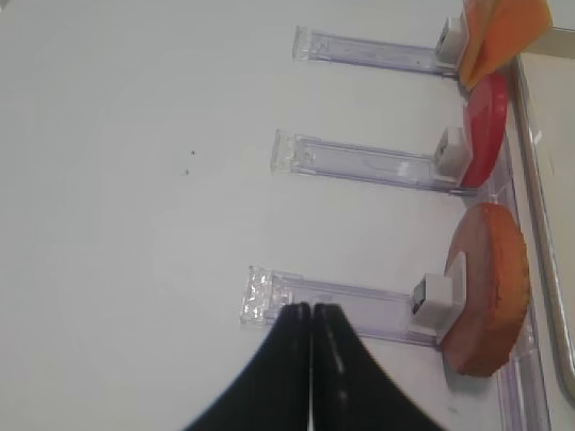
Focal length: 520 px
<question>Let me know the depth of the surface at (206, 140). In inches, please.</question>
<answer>Roughly 17.2 inches from the viewpoint.</answer>
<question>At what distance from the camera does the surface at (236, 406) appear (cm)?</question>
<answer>Close to 7.5 centimetres.</answer>
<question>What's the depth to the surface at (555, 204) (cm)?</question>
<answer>39.6 centimetres.</answer>
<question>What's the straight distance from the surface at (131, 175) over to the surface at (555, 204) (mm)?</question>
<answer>Straight line: 329 millimetres.</answer>
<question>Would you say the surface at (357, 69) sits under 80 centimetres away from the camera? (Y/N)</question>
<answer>Y.</answer>
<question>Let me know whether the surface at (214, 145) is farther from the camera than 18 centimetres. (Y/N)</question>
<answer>Y.</answer>
